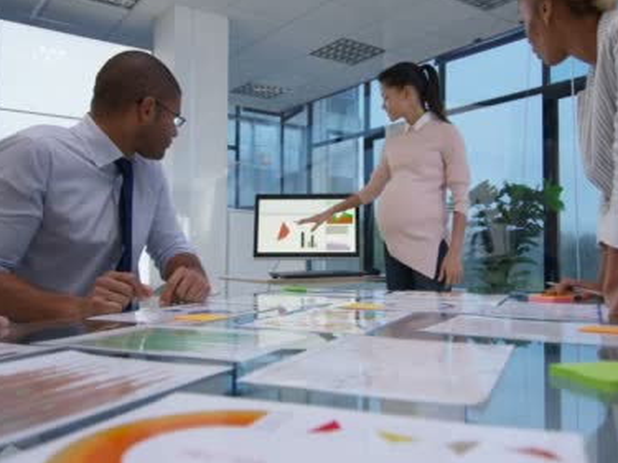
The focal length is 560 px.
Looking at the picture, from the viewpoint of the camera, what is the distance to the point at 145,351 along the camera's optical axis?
2.19 feet

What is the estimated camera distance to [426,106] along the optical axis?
95.4 inches

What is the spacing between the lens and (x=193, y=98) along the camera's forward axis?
4.66 meters

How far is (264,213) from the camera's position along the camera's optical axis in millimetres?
3688

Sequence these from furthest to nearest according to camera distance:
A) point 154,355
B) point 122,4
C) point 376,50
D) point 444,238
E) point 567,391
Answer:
1. point 376,50
2. point 122,4
3. point 444,238
4. point 154,355
5. point 567,391

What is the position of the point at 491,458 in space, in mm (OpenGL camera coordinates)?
(102, -127, -309)

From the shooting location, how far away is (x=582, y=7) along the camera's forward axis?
124cm

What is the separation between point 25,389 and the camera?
0.49 m

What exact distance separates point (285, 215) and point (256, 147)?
367 cm

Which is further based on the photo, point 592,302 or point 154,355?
point 592,302

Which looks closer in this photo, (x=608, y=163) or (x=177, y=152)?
(x=608, y=163)

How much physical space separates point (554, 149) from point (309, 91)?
3.09 meters

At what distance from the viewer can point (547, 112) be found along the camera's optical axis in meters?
4.34

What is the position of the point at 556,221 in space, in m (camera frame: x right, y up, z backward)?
(1.84, 0.07, -4.07)

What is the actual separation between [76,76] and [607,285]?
4253 mm

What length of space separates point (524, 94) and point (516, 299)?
3.58m

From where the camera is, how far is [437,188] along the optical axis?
2351 millimetres

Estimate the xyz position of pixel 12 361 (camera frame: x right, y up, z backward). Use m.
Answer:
(-0.32, -0.14, -0.63)

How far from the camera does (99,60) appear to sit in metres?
4.53

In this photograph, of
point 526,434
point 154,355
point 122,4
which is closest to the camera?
point 526,434

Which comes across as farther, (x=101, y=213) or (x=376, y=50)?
(x=376, y=50)

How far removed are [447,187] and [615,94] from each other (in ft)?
3.97

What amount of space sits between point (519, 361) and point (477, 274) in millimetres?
3520
